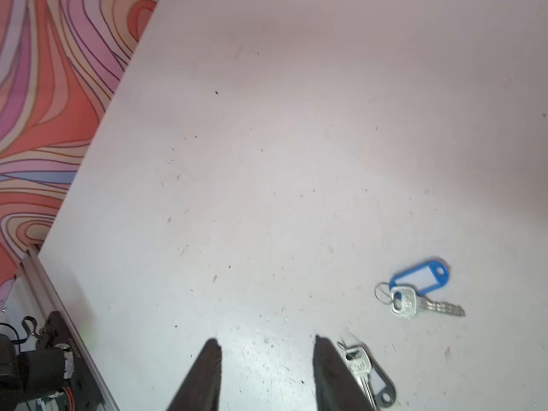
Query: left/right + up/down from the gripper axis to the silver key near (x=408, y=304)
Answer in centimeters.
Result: Go 12.8 centimeters right and 10.6 centimeters down.
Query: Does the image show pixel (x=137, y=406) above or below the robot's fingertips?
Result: Pixel (x=137, y=406) appears below the robot's fingertips in the image.
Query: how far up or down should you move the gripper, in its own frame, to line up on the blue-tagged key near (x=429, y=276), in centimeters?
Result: Move 8.4 centimeters down.
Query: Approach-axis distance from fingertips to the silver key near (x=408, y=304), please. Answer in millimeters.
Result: The silver key near (x=408, y=304): 116 millimeters.
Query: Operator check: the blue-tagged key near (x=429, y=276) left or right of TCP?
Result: Should be right.
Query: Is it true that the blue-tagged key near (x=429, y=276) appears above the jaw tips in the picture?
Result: Yes.
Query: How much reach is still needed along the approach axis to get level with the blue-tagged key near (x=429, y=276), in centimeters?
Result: Something like 12.5 centimeters.
